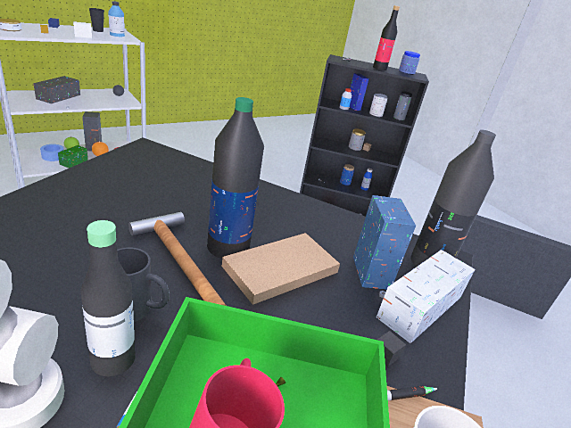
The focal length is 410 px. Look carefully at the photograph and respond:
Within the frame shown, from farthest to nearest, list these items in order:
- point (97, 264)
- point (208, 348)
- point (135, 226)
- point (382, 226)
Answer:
point (135, 226)
point (382, 226)
point (208, 348)
point (97, 264)

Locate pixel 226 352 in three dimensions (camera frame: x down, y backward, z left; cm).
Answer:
(21.3, -63.6, 9.1)

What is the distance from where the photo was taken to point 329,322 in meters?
0.73

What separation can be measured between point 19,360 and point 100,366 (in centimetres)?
14.5

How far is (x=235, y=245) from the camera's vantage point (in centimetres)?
81.2

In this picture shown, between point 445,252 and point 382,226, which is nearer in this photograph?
point 382,226

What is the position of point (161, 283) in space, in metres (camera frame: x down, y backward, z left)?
(0.107, -0.632, 0.188)

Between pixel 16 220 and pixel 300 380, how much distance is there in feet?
2.09

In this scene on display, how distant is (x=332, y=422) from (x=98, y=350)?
0.33 metres

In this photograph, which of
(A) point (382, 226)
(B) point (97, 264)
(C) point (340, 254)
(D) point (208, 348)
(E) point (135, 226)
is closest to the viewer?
(B) point (97, 264)

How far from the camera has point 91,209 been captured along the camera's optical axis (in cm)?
89.7

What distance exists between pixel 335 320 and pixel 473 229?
1655 millimetres

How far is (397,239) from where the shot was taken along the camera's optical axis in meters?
0.76

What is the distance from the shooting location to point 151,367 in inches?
20.15

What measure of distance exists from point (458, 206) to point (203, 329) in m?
0.53

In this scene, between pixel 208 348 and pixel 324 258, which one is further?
pixel 324 258

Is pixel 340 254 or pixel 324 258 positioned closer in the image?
pixel 324 258

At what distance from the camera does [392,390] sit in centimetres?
61.4

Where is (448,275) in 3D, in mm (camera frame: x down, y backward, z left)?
(114, -773, -304)

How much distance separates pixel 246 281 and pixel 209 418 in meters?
0.34

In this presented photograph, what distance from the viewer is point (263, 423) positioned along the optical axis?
491mm

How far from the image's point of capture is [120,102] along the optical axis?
2124 mm

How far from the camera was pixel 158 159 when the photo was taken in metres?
1.14
